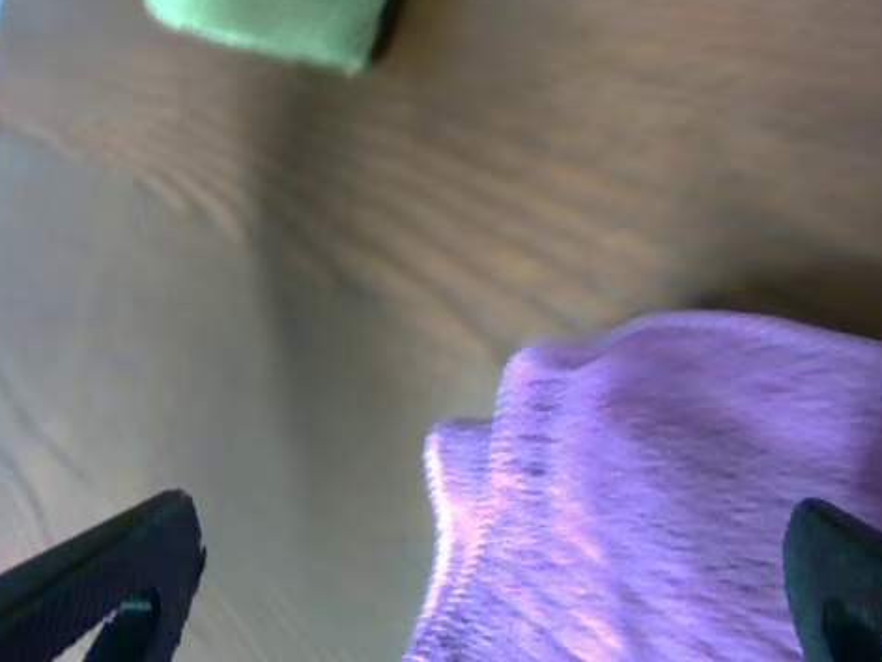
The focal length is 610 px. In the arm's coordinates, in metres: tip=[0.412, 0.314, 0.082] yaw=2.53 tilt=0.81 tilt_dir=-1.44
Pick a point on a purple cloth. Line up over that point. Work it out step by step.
Purple cloth: pixel (705, 417)
Spot straight below the gripper: (604, 508)
Gap right in the picture ≈ 0.021 m
Gap up in the picture ≈ 0.019 m
Picture right, in the arm's axes = (cos(yaw), sin(yaw)) = (cos(2.53), sin(2.53)) = (-0.819, 0.574)
Picture up, in the arm's axes = (-sin(yaw), cos(yaw)) = (-0.574, -0.819)
Move = gap right × picture right + gap up × picture up = 0.021 × (-0.819, 0.574) + 0.019 × (-0.574, -0.819) = (-0.028, -0.004) m
New position = tip + move = (0.412, 0.314) + (-0.028, -0.004) = (0.384, 0.310) m
Length of the move = √((-0.028)² + (-0.004)²) = 0.028 m
Lined up to begin with (within 0.02 m)? 0.028 ≥ 0.02, so no
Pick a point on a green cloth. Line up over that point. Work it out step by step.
Green cloth: pixel (307, 25)
Spot straight below the gripper: (604, 508)
Gap right in the picture ≈ -0.143 m
Gap up in the picture ≈ 0.181 m
Picture right, in the arm's axes = (cos(yaw), sin(yaw)) = (cos(2.53), sin(2.53)) = (-0.819, 0.574)
Picture up, in the arm's axes = (-sin(yaw), cos(yaw)) = (-0.574, -0.819)
Move = gap right × picture right + gap up × picture up = -0.143 × (-0.819, 0.574) + 0.181 × (-0.574, -0.819) = (0.013, -0.230) m
New position = tip + move = (0.412, 0.314) + (0.013, -0.230) = (0.425, 0.084) m
Length of the move = √(0.013² + (-0.230)²) = 0.230 m
Lined up to begin with (within 0.02 m)? 0.230 ≥ 0.02, so no
